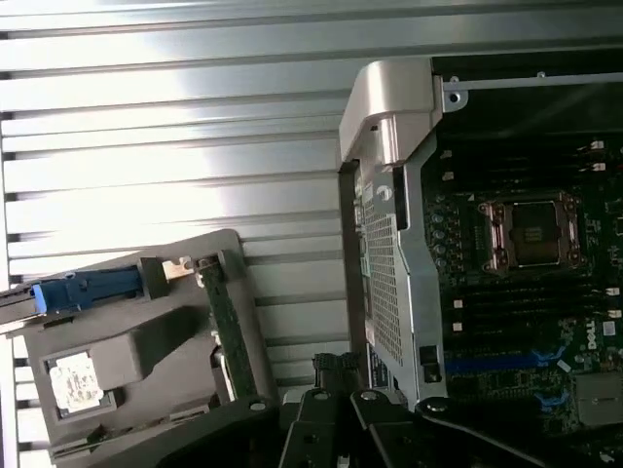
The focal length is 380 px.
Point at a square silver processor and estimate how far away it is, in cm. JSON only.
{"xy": [76, 389], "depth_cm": 34.3}
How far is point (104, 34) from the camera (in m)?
0.38
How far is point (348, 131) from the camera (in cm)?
27.9
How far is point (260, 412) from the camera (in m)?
0.10
